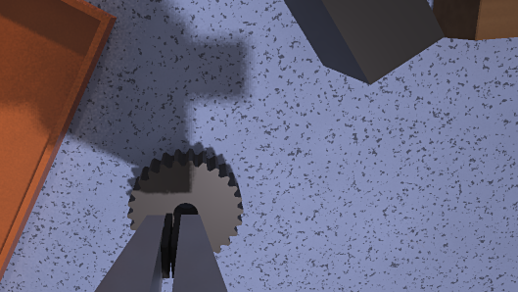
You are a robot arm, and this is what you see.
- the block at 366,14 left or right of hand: right
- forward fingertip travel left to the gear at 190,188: 2.2 cm
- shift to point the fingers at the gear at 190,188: 0.5 cm right and 0.3 cm up
